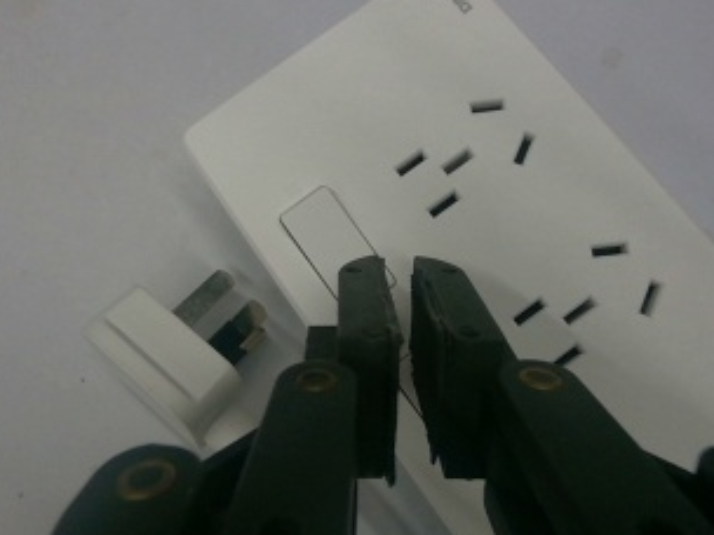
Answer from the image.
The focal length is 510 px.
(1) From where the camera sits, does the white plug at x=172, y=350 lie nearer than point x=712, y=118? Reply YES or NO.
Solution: YES
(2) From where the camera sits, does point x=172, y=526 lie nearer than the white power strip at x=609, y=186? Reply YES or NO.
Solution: YES
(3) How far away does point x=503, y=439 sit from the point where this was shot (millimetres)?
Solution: 67 mm
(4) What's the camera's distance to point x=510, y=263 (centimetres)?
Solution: 11.6 cm
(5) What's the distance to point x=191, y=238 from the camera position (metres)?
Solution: 0.149 m
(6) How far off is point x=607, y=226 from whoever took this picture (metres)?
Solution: 0.116 m
